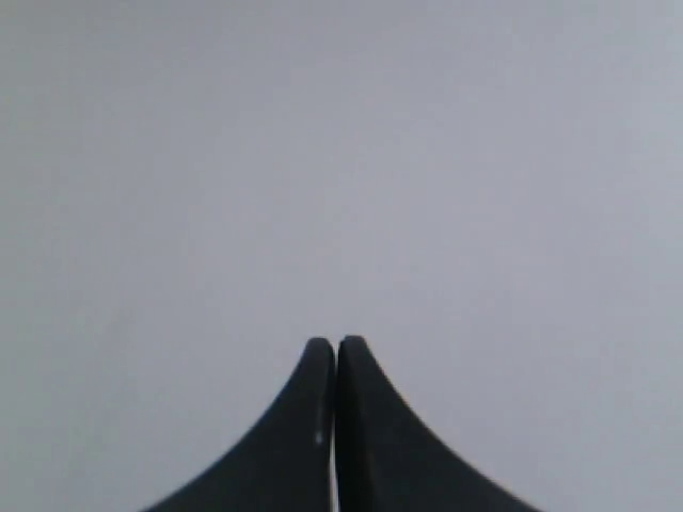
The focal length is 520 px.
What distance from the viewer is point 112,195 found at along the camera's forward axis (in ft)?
1.22

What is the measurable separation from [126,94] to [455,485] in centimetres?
39.0

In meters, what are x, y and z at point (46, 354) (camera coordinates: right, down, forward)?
(-0.193, 0.079, 0.349)

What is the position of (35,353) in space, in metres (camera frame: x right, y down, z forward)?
(-0.200, 0.078, 0.350)

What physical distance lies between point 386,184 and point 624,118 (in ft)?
0.56

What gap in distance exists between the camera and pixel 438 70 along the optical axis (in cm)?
38.4

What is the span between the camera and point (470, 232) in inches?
14.04

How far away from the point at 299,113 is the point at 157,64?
0.373ft

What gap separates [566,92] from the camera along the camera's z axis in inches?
14.82

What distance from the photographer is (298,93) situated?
1.258 ft

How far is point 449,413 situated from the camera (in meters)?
0.33

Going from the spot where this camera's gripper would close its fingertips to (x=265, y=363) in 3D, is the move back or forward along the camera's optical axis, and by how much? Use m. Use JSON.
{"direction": "forward", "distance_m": 0.222}

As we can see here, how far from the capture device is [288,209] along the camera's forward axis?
0.36 meters

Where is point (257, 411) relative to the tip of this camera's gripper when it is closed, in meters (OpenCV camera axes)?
(-0.052, 0.080, 0.215)

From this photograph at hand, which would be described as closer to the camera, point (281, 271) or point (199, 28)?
point (281, 271)

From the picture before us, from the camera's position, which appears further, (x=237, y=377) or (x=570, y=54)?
(x=570, y=54)

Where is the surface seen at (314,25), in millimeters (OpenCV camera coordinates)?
(-19, -157, 395)

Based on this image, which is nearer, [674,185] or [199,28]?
[674,185]

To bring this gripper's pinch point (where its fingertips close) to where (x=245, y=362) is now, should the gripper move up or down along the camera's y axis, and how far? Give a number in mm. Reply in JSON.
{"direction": "down", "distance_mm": 51}

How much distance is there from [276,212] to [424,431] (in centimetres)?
29.4

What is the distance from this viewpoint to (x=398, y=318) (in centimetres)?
34.5

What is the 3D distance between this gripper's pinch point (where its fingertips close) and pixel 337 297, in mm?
230

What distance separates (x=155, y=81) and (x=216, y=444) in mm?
258

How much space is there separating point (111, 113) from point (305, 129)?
14.3cm

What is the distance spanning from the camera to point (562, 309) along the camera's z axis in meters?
0.34
